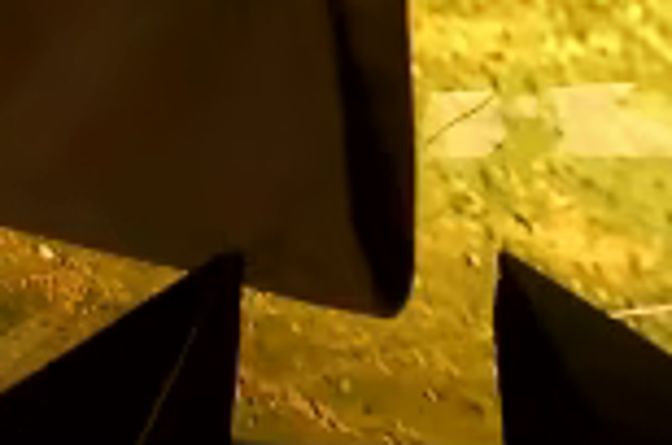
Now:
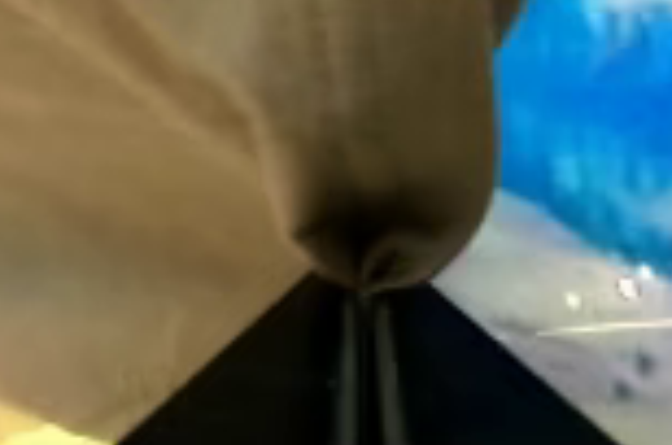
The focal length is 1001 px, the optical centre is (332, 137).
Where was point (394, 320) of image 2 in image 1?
on the gripper
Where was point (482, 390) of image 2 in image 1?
on the gripper
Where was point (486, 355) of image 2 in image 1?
on the gripper
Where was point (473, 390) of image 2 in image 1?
on the gripper
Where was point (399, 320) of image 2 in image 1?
on the gripper
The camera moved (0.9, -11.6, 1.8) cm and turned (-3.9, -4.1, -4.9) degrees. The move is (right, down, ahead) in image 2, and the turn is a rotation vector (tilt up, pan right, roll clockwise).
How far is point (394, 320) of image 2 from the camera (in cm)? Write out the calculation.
Match in image 1: it moves with the camera, so can't triangulate
Depth by eye ≈ 13.8 cm
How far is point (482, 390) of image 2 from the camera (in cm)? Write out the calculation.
Match in image 1: it moves with the camera, so can't triangulate
Depth by eye ≈ 11.4 cm
